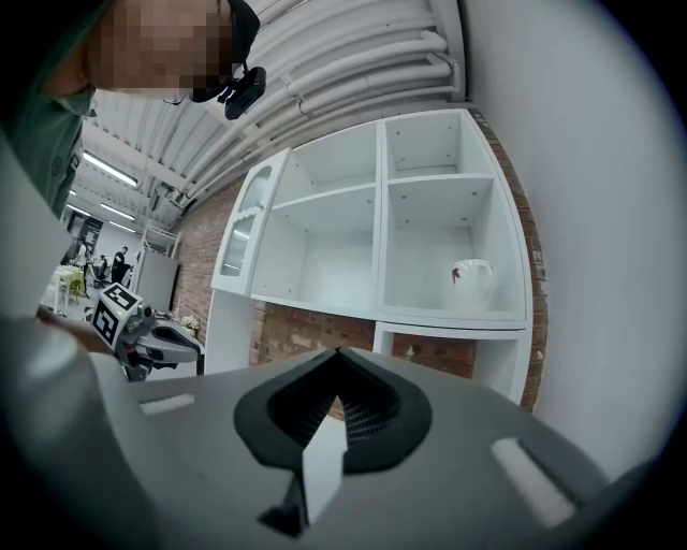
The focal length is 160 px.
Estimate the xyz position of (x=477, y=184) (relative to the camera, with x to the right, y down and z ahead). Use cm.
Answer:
(32.8, -20.5, 29.8)

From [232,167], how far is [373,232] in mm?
1834

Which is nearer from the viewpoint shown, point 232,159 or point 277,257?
point 277,257

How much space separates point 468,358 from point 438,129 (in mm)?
810

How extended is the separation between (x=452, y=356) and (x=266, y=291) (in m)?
0.70

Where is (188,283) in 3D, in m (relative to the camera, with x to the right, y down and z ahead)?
(-1.876, 0.162, 1.592)

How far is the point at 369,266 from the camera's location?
602 mm

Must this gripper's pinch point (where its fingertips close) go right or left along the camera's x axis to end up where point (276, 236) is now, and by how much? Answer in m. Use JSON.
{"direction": "left", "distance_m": 0.236}

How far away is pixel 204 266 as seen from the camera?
143.4 centimetres

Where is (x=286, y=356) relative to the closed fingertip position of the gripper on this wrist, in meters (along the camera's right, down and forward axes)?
(-0.267, 0.382, 0.644)

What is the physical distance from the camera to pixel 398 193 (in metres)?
0.40

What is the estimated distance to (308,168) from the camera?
723 millimetres

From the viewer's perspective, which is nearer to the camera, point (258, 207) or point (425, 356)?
point (425, 356)

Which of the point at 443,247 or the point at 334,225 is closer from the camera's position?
the point at 443,247

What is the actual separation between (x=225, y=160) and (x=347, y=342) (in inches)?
80.44

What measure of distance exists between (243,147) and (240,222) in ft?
3.97

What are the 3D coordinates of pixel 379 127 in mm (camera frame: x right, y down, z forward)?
(133, -484, 445)

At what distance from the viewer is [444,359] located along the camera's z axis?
48.1cm

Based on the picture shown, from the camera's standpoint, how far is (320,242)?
2.398 ft

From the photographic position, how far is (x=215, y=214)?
1.66 metres

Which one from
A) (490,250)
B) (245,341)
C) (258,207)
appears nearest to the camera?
(490,250)

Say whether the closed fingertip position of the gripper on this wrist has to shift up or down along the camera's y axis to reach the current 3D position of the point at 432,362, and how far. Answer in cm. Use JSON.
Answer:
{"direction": "down", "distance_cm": 27.9}

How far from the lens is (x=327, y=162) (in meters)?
0.68

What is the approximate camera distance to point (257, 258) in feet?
1.72

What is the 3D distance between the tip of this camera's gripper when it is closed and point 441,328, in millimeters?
242

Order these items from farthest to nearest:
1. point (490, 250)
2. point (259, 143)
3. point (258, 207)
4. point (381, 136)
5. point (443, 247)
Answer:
1. point (259, 143)
2. point (258, 207)
3. point (443, 247)
4. point (381, 136)
5. point (490, 250)

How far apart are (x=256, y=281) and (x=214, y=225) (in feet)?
5.47
